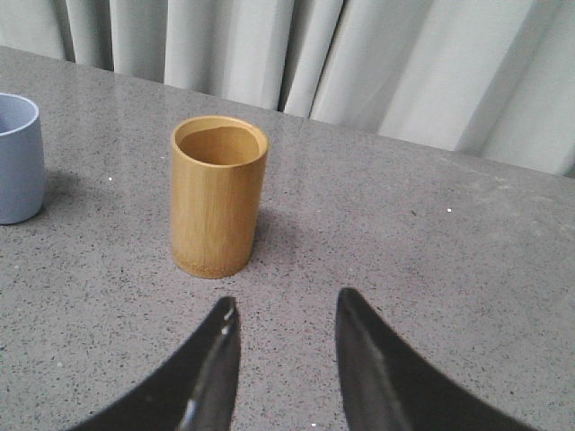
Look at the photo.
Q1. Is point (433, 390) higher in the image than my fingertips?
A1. No.

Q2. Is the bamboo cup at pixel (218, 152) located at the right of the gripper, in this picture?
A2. No

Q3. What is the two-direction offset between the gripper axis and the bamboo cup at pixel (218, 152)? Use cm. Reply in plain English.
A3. The sideways and vertical offset from the gripper's axis to the bamboo cup at pixel (218, 152) is 6.7cm to the left and 2.7cm down.

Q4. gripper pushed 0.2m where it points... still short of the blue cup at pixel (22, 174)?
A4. Yes

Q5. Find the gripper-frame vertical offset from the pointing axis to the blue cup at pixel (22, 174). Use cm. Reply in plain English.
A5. The up/down offset of the blue cup at pixel (22, 174) from the tool axis, in the gripper frame, is 4.2cm down.

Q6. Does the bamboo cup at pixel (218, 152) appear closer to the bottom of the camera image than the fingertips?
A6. No.

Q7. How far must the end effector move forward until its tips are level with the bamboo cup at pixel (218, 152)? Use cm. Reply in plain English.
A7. The bamboo cup at pixel (218, 152) lies ahead of the gripper tips, along the gripper axis, by 30.5cm.

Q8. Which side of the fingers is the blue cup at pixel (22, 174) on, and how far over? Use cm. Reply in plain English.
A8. The sideways correction needed to align the end effector with the blue cup at pixel (22, 174) is 23.6cm to the left.

